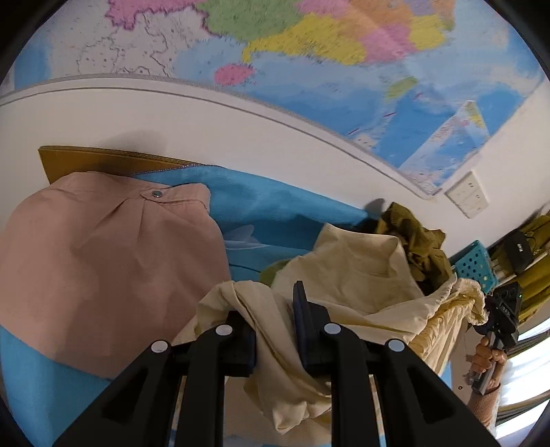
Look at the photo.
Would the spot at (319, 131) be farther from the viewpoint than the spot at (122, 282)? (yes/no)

Yes.

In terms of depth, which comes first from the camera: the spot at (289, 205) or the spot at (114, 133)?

The spot at (114, 133).

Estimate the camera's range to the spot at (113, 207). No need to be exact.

21 cm.

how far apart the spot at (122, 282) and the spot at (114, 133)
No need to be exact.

20 cm.

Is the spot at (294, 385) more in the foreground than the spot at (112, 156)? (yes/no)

Yes.

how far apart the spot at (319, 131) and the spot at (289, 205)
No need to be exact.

13 cm.

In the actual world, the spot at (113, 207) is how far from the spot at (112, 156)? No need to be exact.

8 cm.

